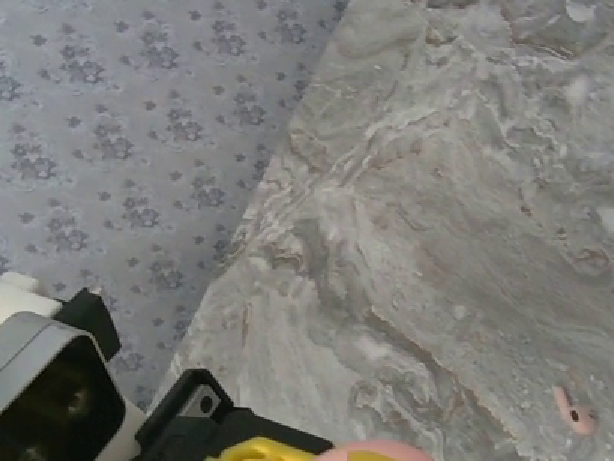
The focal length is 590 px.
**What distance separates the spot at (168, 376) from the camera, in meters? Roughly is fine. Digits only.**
0.68

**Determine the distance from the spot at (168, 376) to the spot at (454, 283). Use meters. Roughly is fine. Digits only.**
0.40

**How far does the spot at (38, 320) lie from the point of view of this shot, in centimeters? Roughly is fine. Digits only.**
15

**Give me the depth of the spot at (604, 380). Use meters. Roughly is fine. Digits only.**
0.31

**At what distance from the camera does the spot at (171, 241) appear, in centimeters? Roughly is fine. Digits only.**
73

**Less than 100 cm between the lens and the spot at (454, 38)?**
Yes

